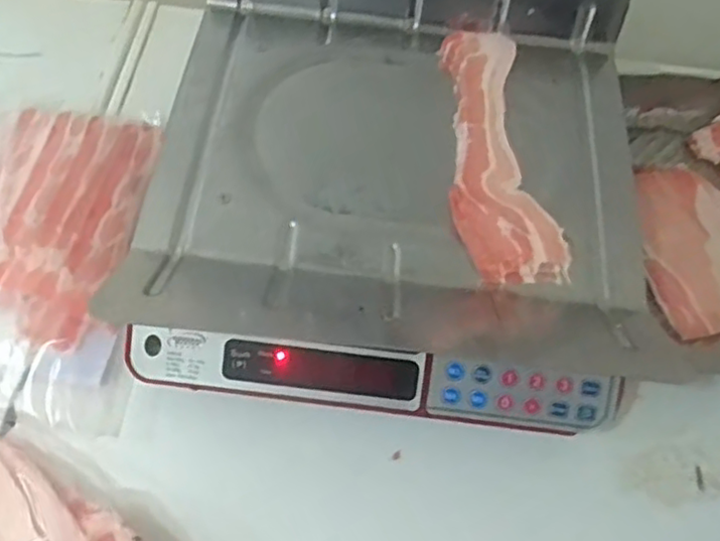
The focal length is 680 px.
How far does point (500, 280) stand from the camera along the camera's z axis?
45.9cm

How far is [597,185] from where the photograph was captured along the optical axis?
0.501m

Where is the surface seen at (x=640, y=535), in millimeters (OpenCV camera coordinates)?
(198, 187, 489)

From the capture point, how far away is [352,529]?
0.489 metres

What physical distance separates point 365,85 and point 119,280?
0.252 m

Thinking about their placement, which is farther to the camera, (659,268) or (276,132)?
(659,268)

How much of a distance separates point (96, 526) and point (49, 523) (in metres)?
0.029

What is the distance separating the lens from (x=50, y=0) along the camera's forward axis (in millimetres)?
705

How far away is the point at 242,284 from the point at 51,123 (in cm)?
29.4

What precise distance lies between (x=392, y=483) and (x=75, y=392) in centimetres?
23.9

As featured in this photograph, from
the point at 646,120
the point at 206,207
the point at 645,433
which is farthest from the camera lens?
the point at 646,120

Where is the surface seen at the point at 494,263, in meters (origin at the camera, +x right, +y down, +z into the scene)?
(0.091, -0.005, 0.459)

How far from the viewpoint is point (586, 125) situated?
529 millimetres

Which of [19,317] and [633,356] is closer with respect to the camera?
[633,356]

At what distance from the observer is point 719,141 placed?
0.663 m

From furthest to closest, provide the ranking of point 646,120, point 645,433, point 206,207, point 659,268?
point 646,120 → point 659,268 → point 645,433 → point 206,207

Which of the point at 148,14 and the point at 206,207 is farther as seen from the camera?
the point at 148,14

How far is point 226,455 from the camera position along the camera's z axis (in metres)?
0.501

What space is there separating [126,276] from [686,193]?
0.492 m

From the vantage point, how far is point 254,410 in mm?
506

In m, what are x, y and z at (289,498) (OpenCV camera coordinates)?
(-0.051, 0.165, 0.495)

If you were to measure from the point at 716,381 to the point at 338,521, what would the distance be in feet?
1.022

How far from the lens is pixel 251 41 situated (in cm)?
54.9
